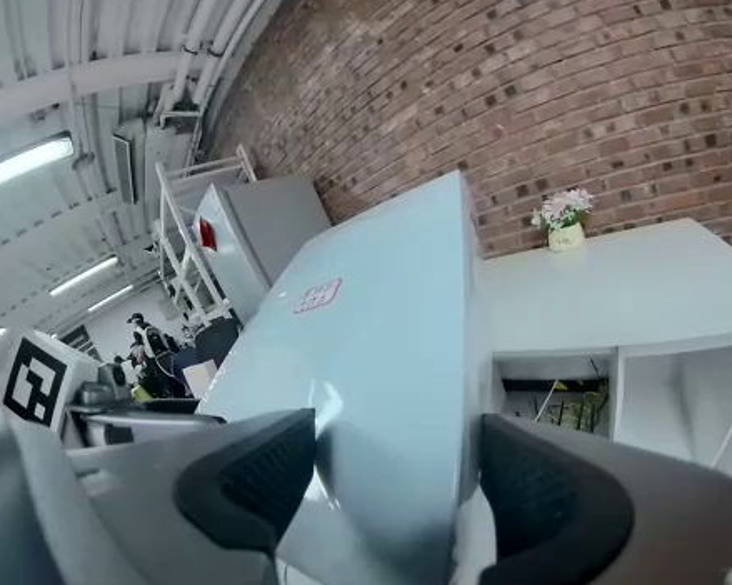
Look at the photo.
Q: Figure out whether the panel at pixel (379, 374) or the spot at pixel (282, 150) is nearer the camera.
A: the panel at pixel (379, 374)
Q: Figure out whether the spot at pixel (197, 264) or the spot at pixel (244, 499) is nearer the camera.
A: the spot at pixel (244, 499)
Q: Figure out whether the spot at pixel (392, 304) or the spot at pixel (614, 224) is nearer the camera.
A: the spot at pixel (392, 304)
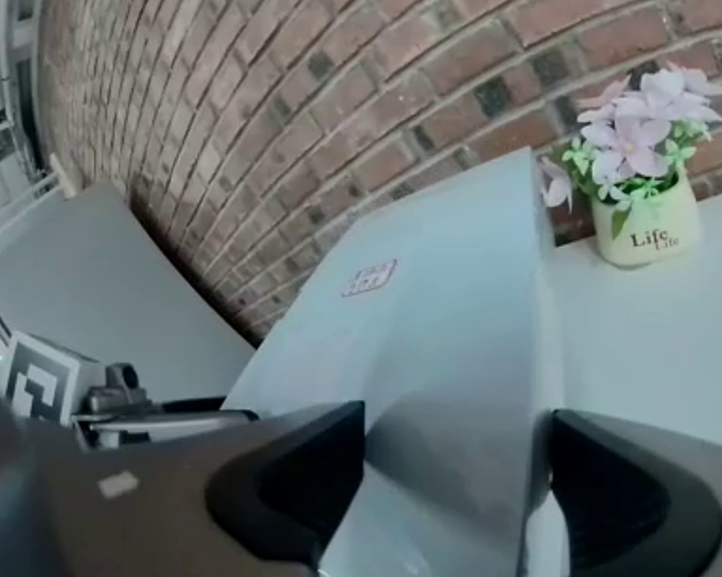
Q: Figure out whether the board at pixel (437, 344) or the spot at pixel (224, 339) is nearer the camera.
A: the board at pixel (437, 344)
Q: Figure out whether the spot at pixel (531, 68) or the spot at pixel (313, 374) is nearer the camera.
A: the spot at pixel (313, 374)
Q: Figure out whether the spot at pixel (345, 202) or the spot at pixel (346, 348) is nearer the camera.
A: the spot at pixel (346, 348)
